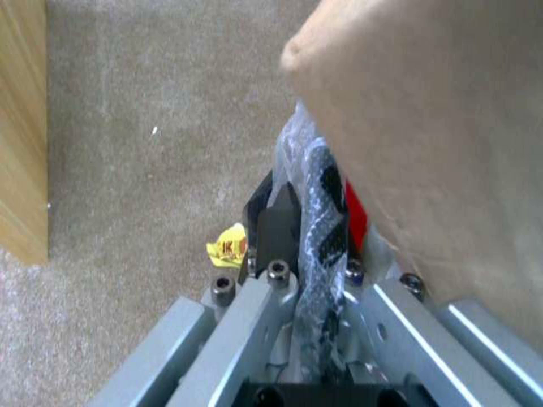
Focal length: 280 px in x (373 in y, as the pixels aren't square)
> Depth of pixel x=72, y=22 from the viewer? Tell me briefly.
Approximately 0.507 meters.
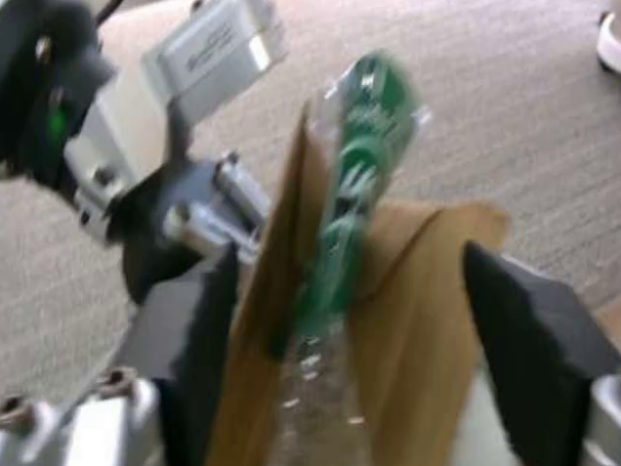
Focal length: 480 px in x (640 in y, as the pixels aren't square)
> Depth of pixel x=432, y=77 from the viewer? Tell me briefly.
Approximately 1.381 meters.
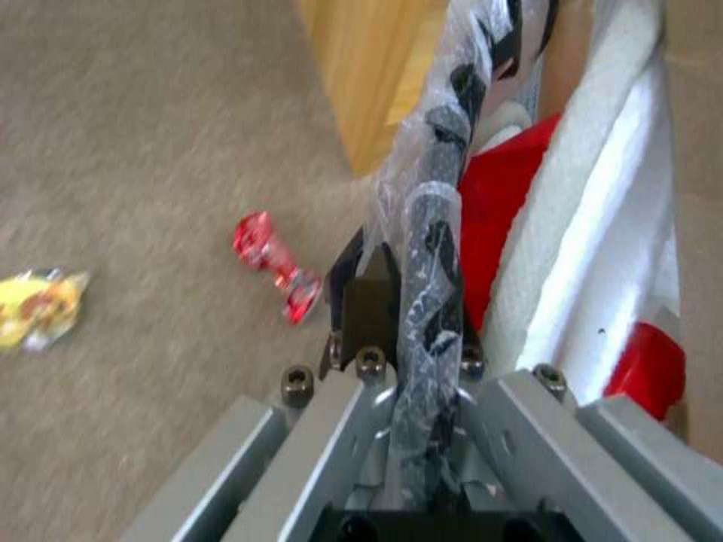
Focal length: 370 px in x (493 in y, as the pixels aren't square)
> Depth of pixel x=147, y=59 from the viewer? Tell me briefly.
Approximately 0.491 meters.
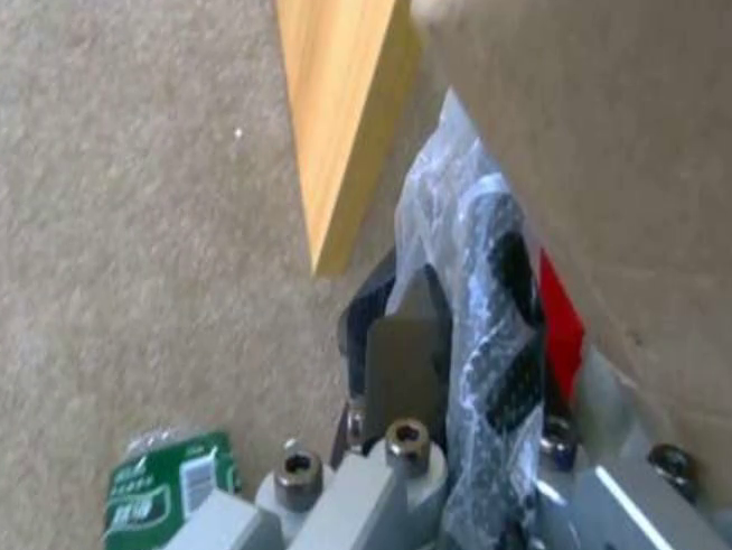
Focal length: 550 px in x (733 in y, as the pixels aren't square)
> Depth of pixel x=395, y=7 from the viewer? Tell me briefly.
Approximately 0.273 meters.
